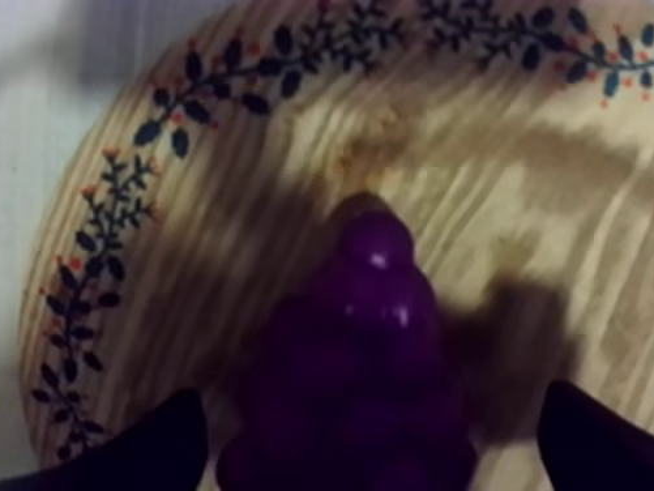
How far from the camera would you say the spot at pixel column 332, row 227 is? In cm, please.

14.1 centimetres.

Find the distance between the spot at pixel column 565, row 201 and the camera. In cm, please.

13.7 centimetres.

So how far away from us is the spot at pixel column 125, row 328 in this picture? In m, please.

0.151 metres.

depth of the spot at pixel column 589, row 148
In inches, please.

5.2 inches.

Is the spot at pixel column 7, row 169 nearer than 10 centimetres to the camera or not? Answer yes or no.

No.

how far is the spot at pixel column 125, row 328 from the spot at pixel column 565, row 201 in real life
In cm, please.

14.1 centimetres.

